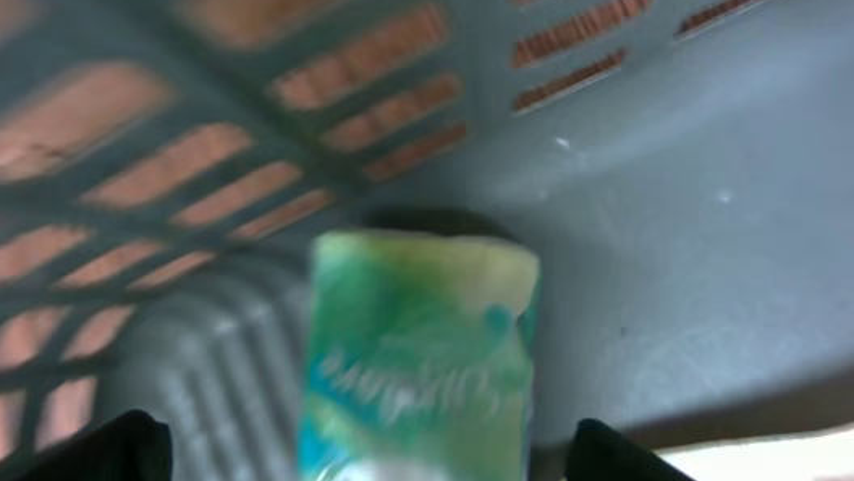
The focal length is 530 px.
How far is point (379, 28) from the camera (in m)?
0.073
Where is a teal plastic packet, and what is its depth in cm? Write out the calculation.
Position in the image: (421, 370)
Edges: (306, 384), (529, 399)
Apparent size = √((529 - 306)² + (399 - 384)²) = 224 px
Actual size ≈ 5.2 cm
Depth = focal length × actual size / apparent size = 530 × 5.2 / 224 = 12.3 cm
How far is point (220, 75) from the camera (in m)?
0.070
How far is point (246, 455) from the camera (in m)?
0.163
